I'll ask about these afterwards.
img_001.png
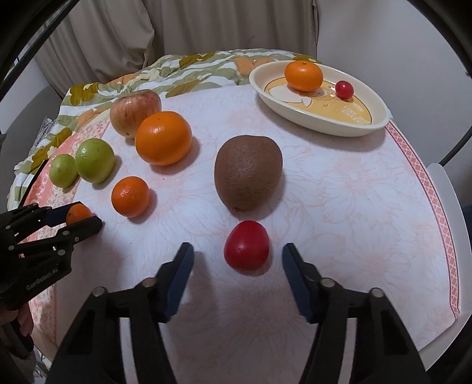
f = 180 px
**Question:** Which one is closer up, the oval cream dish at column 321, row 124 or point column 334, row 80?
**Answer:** The oval cream dish at column 321, row 124.

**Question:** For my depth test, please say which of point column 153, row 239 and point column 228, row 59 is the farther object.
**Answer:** Point column 228, row 59.

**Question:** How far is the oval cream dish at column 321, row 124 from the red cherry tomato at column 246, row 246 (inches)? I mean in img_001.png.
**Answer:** Roughly 5.4 inches.

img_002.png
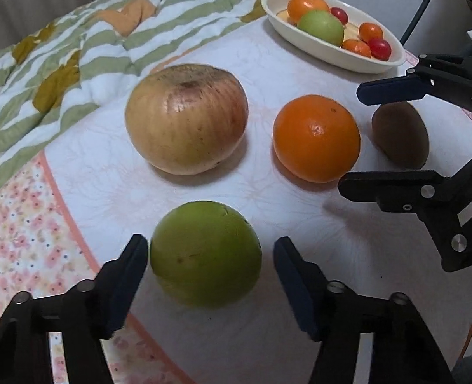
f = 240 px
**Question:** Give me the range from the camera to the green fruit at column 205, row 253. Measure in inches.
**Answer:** Roughly 3.5 inches.

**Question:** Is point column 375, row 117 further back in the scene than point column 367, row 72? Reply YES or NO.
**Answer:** NO.

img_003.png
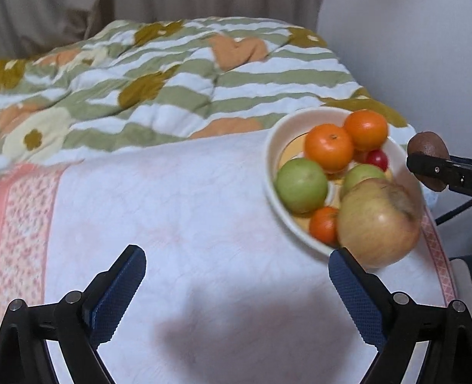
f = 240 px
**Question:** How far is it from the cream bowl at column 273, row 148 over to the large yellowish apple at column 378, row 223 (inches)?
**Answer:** Roughly 5.5 inches.

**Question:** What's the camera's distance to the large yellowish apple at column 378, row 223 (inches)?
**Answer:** Roughly 5.5 inches.

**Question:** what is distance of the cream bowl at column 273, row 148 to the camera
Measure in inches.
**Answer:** Roughly 9.8 inches.

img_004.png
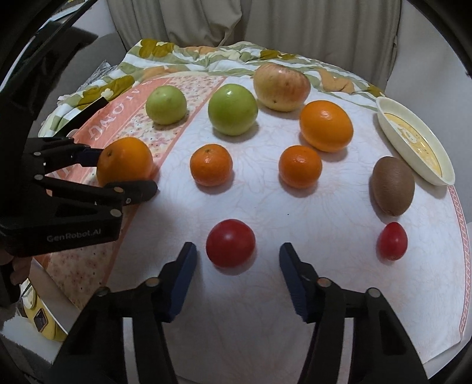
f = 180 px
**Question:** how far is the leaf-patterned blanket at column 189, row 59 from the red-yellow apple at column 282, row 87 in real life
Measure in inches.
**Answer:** Roughly 34.7 inches.

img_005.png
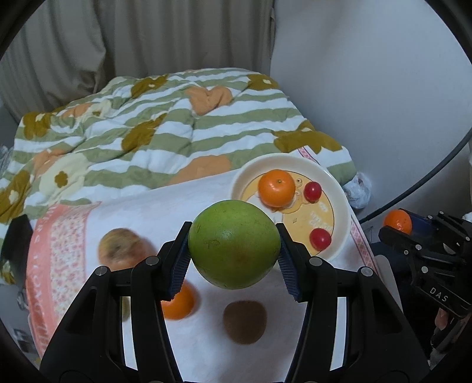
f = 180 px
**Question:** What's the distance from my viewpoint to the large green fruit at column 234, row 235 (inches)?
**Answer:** Roughly 3.1 inches.

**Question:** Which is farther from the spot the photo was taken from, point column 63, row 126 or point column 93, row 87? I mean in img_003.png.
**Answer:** Point column 93, row 87.

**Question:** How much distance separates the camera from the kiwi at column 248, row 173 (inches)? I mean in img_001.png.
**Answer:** Roughly 4.7 inches.

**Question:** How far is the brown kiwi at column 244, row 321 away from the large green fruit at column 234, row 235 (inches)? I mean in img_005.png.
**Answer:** Roughly 6.1 inches.

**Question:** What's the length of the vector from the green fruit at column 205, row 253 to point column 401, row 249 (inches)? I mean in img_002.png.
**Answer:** Roughly 5.9 inches.

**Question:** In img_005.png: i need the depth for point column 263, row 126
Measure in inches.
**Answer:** Roughly 26.7 inches.

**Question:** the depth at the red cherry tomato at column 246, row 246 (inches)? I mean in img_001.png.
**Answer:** Roughly 4.3 inches.

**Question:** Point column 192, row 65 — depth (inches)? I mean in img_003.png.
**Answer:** Roughly 23.9 inches.

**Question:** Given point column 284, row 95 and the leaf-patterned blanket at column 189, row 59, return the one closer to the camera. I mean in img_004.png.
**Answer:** Point column 284, row 95.

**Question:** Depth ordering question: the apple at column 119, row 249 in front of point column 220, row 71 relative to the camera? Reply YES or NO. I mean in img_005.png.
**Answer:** YES.

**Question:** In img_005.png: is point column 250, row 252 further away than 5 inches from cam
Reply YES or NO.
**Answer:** NO.

